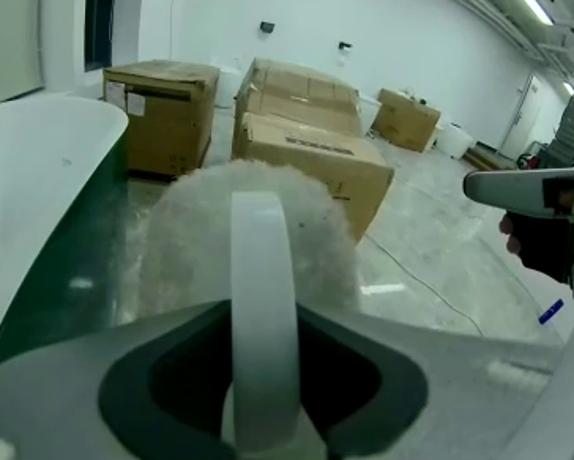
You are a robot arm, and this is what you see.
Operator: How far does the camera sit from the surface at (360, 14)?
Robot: Maybe 2.21 m.
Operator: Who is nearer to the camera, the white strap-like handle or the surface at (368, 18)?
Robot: The white strap-like handle is in front.
